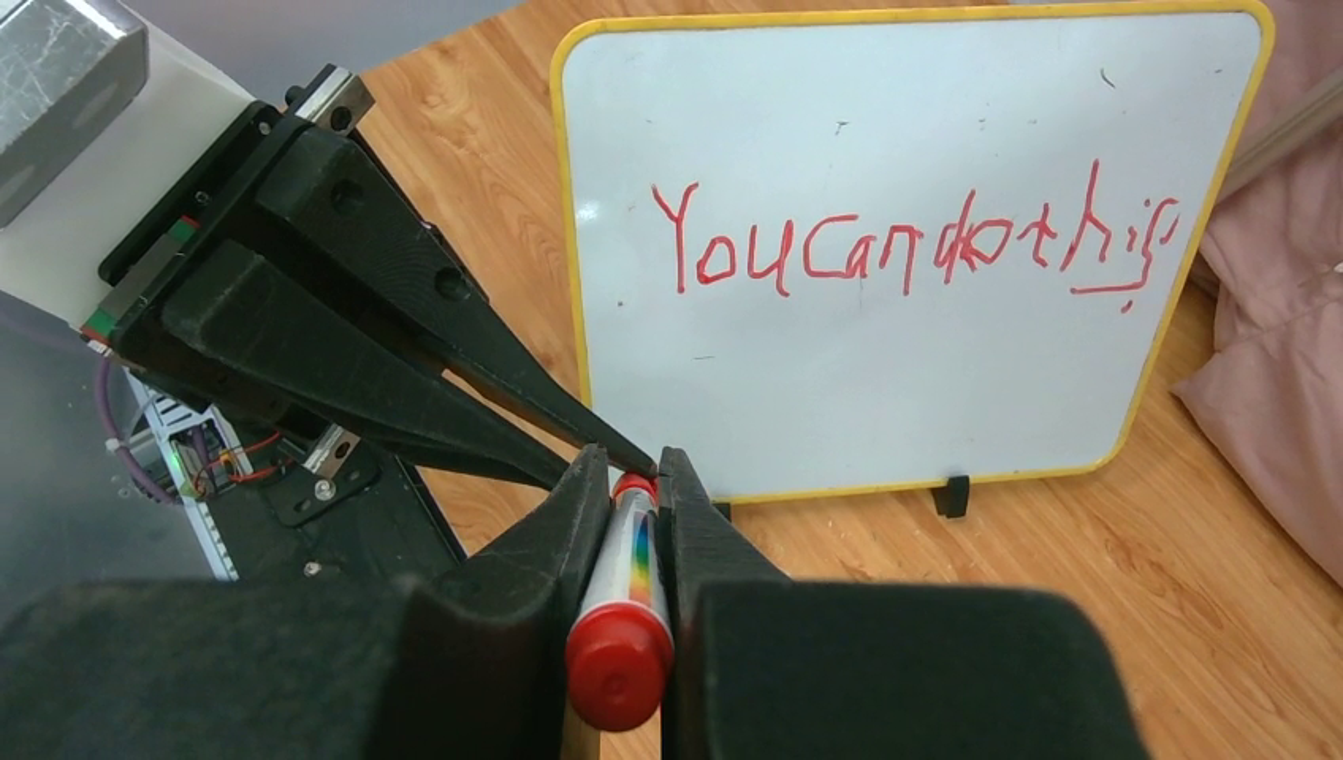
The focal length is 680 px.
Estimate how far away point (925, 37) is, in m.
0.311
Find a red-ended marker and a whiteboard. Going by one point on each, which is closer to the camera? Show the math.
Red-ended marker: at (618, 649), depth ~ 6.8 cm
Whiteboard: at (949, 141), depth ~ 33.6 cm
Comparison: 6.8 < 33.6
Answer: red-ended marker
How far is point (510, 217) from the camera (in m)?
0.554
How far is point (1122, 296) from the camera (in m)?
0.388
